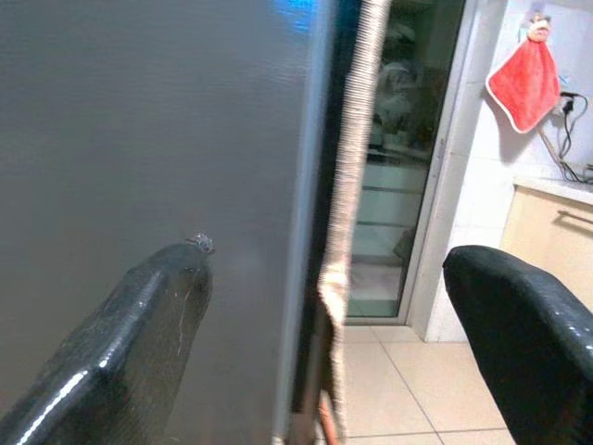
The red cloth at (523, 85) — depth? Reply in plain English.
45.5 inches or so.
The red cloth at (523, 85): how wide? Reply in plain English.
Something like 8.0 inches.
